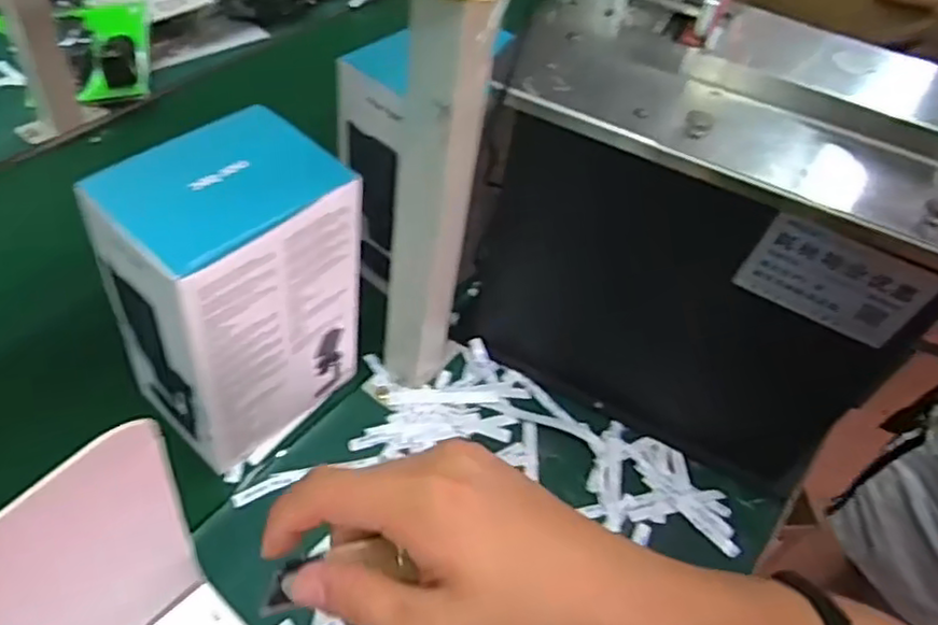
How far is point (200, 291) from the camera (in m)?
0.506
